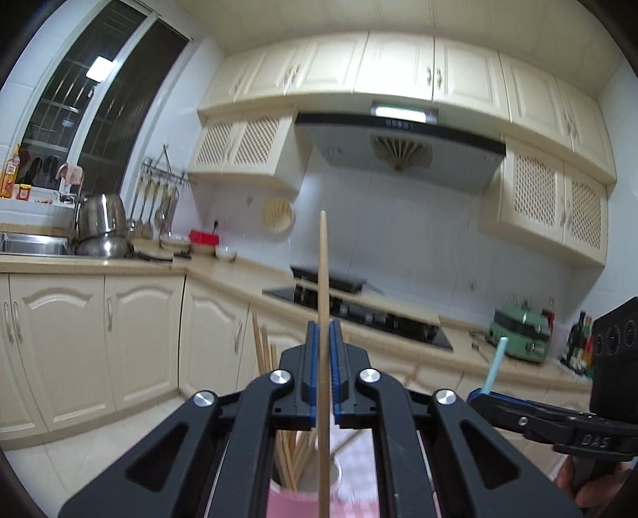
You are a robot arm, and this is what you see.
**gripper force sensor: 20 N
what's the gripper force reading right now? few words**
20 N

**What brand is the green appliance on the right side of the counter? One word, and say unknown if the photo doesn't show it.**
Unknown

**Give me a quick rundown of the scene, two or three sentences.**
It's a kitchen with cream cabinets above and below a long counter, with a range hood over a black cooktop. There's a sink by the window with metal pots beside it and utensils hanging from a rack. In the foreground a black two-finger gripper has a thin wooden stick between its fingertips, above a container of similar sticks.

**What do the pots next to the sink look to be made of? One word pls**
Metal

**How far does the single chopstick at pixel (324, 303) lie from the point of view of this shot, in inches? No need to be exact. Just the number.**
5

